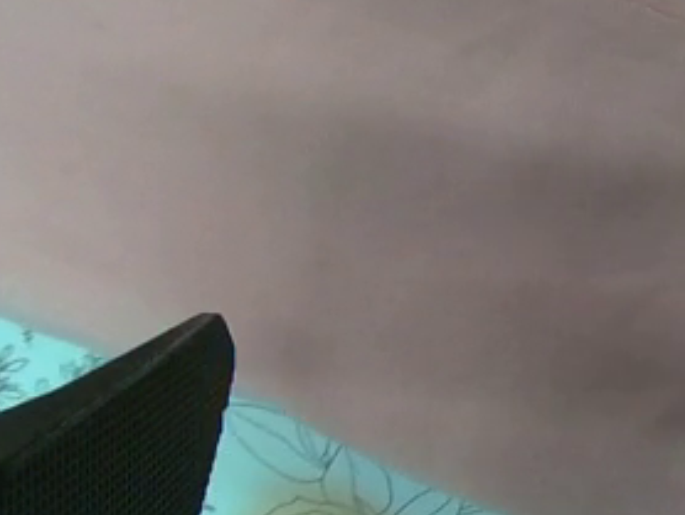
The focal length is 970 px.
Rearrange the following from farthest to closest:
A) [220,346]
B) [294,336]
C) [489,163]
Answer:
1. [294,336]
2. [489,163]
3. [220,346]

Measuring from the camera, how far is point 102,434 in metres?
0.109

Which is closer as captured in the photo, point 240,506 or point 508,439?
point 508,439

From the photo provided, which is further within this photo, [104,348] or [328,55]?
[104,348]

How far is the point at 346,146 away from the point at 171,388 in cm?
6.6

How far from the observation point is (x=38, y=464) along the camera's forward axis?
0.316ft

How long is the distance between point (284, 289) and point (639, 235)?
70 mm

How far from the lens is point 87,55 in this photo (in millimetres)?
192

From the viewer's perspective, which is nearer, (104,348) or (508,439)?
(508,439)

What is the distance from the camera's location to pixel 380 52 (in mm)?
171

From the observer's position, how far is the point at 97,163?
19.9 cm

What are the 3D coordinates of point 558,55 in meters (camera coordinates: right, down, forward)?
(0.036, -0.034, 0.159)

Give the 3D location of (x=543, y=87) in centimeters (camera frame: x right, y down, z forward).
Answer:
(3.4, -2.9, 16.2)

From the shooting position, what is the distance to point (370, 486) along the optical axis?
0.202 metres

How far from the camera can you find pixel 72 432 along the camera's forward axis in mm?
103

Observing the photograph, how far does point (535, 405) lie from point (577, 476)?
0.055 feet

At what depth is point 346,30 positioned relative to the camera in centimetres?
17.2

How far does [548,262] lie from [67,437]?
96 millimetres

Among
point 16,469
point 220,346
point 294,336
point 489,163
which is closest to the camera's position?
point 16,469

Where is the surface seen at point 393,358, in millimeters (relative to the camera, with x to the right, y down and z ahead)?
(10, 19, 190)

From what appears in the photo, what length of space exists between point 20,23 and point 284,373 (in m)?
0.084

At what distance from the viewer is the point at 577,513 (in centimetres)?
18.7

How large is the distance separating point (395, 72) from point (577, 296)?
5.2 centimetres
